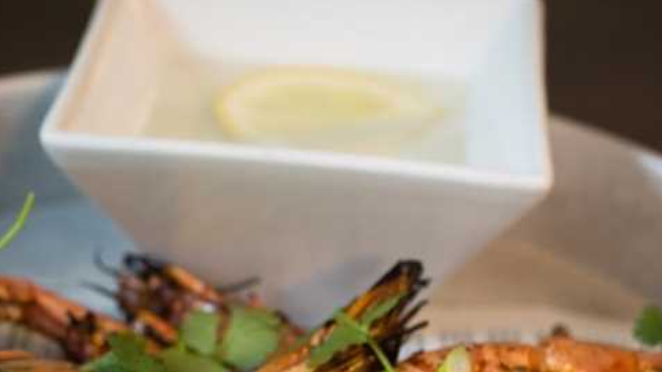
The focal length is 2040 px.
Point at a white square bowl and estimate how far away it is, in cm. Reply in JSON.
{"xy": [301, 187], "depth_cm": 47.6}
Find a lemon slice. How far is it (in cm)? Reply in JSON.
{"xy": [322, 109], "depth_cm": 53.1}
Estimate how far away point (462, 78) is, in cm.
55.7
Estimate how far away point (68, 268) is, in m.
0.54
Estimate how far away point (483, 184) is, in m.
0.47
